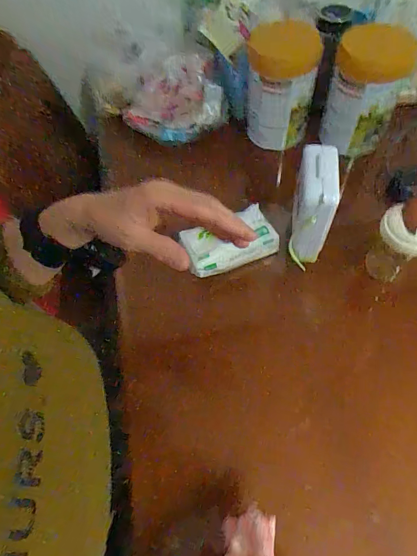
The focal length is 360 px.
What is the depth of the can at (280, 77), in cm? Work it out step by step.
Opposite edges: (284, 18), (282, 151)
True span ≈ 26.7 cm
Apparent span = √((284 − 282)² + (151 − 18)²) = 133 px
Depth = focal length × true span ÷ apparent span = 360 × 26.7 ÷ 133 = 72.3 cm
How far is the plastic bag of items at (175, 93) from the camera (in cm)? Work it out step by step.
Opposite edges: (122, 111), (227, 110)
True span ≈ 22.3 cm
Apparent span = √((227 − 122)² + (111 − 110)²) = 105 px
Depth = focal length × true span ÷ apparent span = 360 × 22.3 ÷ 105 = 76.5 cm
